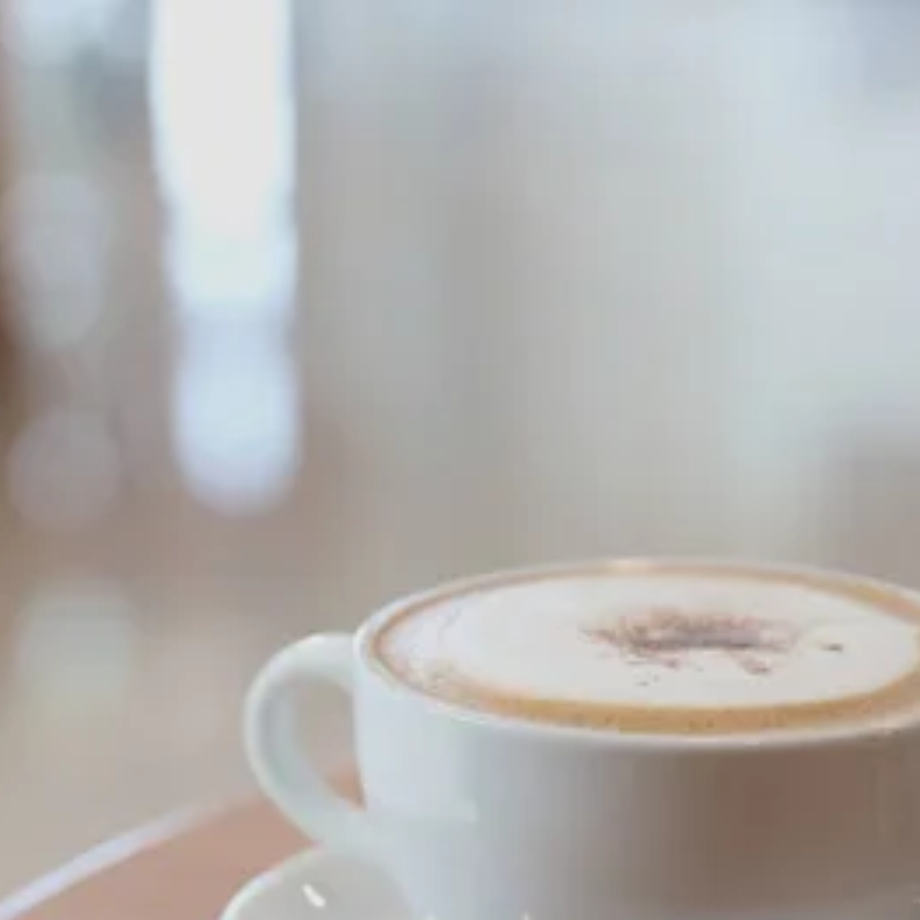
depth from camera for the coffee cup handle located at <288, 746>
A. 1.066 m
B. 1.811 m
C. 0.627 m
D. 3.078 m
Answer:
C.
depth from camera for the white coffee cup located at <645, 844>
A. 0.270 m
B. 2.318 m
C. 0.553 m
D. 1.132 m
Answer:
C.
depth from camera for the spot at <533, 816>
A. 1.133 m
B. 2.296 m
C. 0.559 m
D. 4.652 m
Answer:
C.
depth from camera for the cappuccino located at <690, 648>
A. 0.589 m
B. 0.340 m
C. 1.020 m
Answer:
A.
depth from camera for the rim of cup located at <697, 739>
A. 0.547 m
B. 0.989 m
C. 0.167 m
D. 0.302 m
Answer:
A.
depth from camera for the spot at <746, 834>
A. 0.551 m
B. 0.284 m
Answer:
A.
